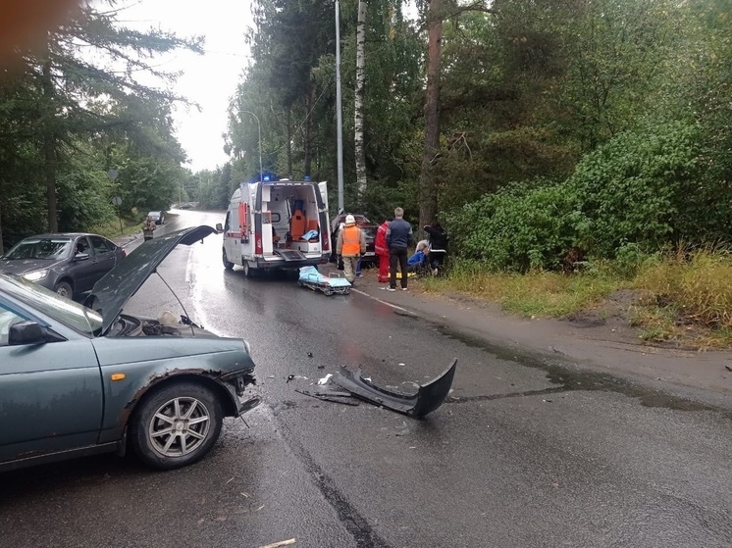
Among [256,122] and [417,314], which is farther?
[256,122]

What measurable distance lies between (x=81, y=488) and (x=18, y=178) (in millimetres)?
16982

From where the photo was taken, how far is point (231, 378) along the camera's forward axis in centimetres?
415

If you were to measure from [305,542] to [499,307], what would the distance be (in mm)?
7997

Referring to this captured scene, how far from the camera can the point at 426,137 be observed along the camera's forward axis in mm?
15555

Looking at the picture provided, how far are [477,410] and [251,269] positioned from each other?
1116cm

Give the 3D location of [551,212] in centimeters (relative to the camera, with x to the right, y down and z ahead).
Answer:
(391, -130, 1141)

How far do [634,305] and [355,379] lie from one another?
503cm

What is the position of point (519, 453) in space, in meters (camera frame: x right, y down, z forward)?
(1.19, 1.39, 4.19)

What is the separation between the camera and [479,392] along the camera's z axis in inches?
223

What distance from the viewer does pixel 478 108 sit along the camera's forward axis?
15.1m

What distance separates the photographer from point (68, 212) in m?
28.8

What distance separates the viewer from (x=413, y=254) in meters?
15.9

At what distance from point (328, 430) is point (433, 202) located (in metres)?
11.3

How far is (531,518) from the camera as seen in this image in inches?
129

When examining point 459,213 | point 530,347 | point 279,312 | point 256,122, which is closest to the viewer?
point 530,347

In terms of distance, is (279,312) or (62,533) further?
(279,312)

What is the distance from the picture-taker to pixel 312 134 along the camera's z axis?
31641 mm

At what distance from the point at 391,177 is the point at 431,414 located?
2204 centimetres

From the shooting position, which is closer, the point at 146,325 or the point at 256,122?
the point at 146,325

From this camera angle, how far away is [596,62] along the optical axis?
46.5 ft

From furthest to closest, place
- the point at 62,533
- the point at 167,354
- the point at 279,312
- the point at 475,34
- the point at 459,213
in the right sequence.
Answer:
the point at 475,34, the point at 459,213, the point at 279,312, the point at 167,354, the point at 62,533

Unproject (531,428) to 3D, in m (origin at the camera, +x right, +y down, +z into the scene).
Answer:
(1.43, 1.34, 4.69)
